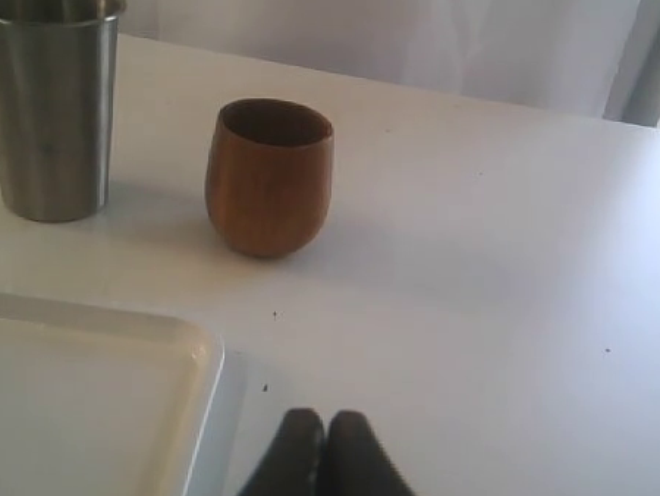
1. Any idea how wide the wooden cup is? Reply in plain English.
A gripper closing on the wooden cup needs an opening of about 7.2 cm.
2. Which is nearest the camera out of the wooden cup and the white tray? Reply in plain English.
Out of the wooden cup and the white tray, closest to the camera is the white tray.
3. How far from the steel tumbler at (41, 97) is the wooden cup at (269, 178)? Reply in plain English.
As the crow flies, the wooden cup to the steel tumbler is 12.5 cm.
4. please estimate depth for the steel tumbler
Reply in plain English.
The camera is separated from the steel tumbler by 38.2 cm.
